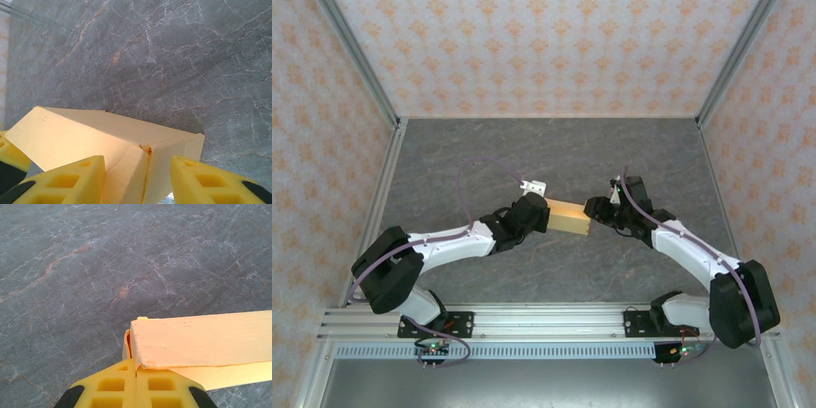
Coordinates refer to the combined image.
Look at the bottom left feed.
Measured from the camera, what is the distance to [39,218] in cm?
28.3

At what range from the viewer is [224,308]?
0.771 ft

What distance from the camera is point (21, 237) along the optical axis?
262 mm

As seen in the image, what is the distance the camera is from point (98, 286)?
234 mm

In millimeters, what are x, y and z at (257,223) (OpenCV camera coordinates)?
(240, -160, 322)

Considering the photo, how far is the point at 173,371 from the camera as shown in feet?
0.26

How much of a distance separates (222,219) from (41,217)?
0.33m

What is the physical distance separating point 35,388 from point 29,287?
0.13 meters

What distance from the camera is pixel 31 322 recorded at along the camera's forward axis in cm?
20.5

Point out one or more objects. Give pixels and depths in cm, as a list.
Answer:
- paper box (204, 340): 9.3 cm

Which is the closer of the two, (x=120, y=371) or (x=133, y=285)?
(x=120, y=371)

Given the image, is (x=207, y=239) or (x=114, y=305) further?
(x=207, y=239)

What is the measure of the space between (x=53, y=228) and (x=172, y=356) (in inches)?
11.47

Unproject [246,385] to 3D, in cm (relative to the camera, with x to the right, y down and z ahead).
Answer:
(13.0, 9.2, 19.1)

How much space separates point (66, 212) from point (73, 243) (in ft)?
0.26

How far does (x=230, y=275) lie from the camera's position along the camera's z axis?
0.26m

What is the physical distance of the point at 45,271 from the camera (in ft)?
0.78

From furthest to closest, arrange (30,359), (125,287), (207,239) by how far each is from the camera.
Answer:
(207,239)
(125,287)
(30,359)
